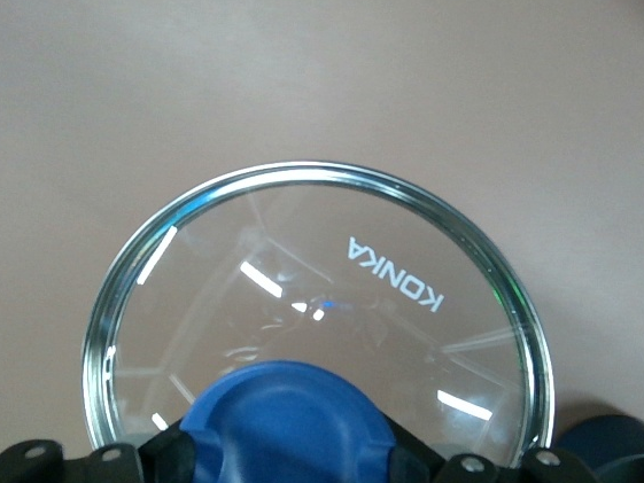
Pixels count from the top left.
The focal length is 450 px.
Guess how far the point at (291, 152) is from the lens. 51.9 centimetres
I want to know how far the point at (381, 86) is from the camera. 49.9 centimetres
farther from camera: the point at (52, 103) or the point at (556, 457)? the point at (52, 103)
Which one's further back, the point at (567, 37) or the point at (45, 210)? the point at (45, 210)
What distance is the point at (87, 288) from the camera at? 56.9 centimetres
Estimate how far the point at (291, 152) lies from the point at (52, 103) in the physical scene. 28.7 centimetres
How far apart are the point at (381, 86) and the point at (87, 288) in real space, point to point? 44.1 centimetres
